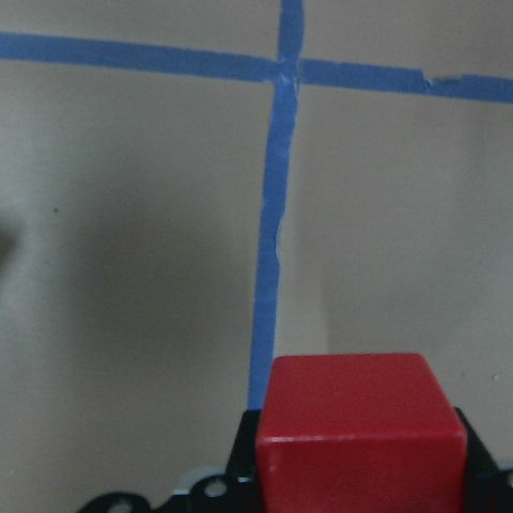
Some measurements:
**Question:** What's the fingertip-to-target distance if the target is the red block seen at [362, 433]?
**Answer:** Around 3.9 cm to the red block seen at [362, 433].

